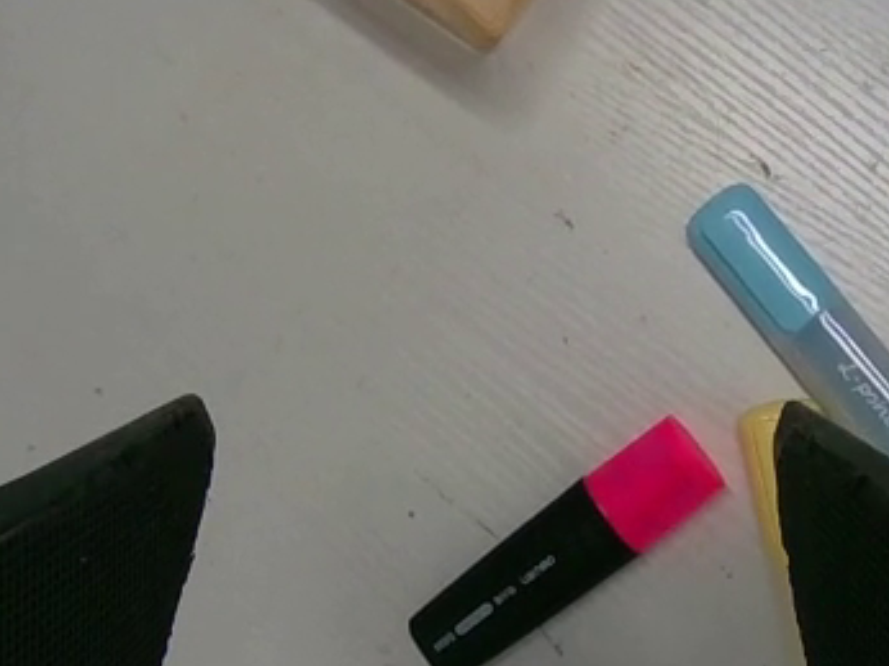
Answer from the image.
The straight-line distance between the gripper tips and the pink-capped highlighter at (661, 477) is 6 inches.
